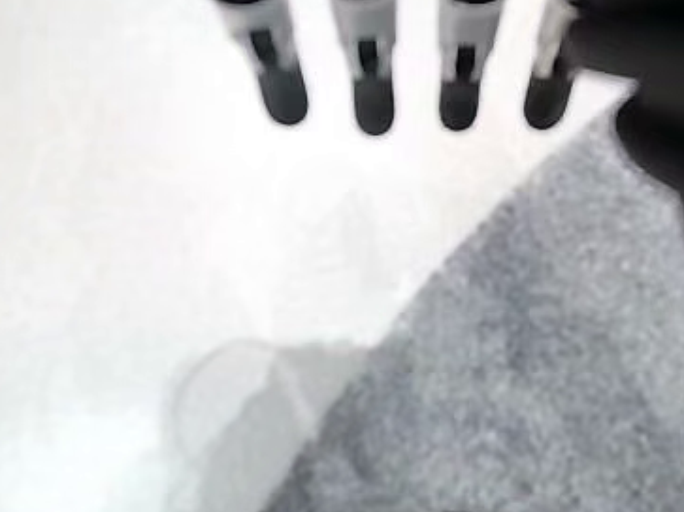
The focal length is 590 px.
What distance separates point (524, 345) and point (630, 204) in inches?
7.86

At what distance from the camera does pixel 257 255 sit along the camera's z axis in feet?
2.08

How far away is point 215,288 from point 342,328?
0.14 m

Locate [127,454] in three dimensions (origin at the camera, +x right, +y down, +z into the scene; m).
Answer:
(-0.197, 0.186, 0.579)

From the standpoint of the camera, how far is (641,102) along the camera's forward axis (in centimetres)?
6.6

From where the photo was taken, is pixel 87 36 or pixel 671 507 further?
pixel 87 36

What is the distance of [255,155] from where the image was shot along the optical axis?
2.224 feet

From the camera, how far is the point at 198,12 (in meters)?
0.76

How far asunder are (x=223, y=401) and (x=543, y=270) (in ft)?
1.13

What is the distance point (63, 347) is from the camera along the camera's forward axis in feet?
2.04

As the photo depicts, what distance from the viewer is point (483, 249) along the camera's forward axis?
603 millimetres

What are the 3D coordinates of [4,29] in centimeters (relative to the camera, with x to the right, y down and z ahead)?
(-41.0, -27.9, 78.7)

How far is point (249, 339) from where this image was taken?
1.972 ft

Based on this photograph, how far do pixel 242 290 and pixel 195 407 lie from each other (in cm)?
12.1

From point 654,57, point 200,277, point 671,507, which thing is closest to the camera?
point 654,57

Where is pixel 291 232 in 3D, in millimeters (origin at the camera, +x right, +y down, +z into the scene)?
(-54, -24, 638)

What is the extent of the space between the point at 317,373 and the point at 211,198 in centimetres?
22.8

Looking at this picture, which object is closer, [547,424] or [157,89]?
[547,424]

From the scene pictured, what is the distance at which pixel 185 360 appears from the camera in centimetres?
60.2

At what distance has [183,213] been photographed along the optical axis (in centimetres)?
66.2

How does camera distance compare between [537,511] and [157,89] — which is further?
[157,89]

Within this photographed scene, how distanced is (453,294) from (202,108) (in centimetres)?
36.5

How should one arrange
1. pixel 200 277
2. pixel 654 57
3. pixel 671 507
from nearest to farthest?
pixel 654 57 → pixel 671 507 → pixel 200 277
